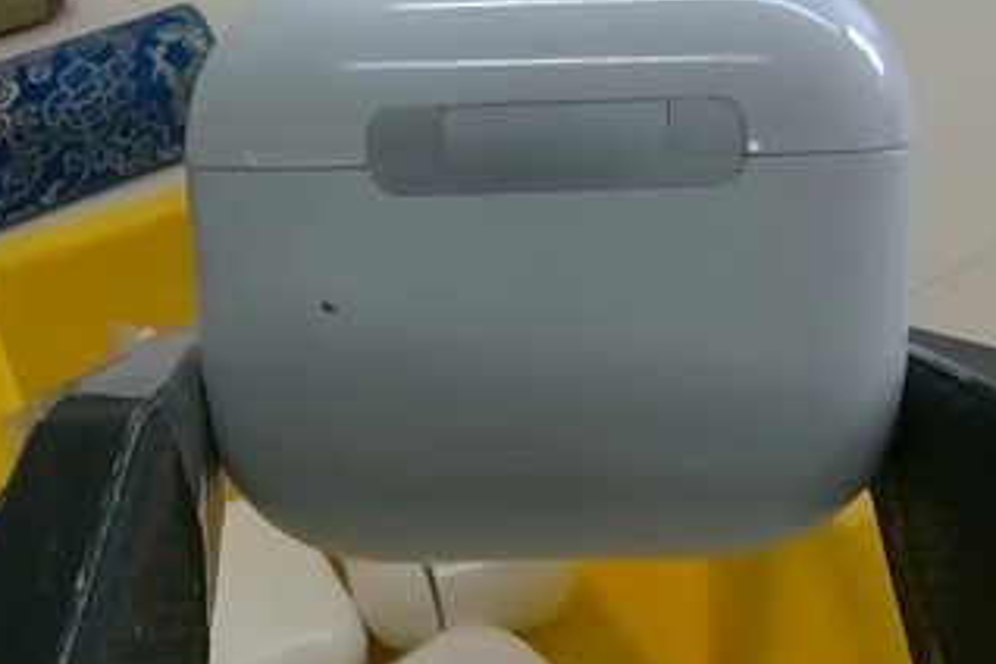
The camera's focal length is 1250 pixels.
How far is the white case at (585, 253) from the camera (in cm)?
8.7
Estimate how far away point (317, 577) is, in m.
0.258
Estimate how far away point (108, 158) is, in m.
0.449
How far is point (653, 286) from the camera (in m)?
0.085
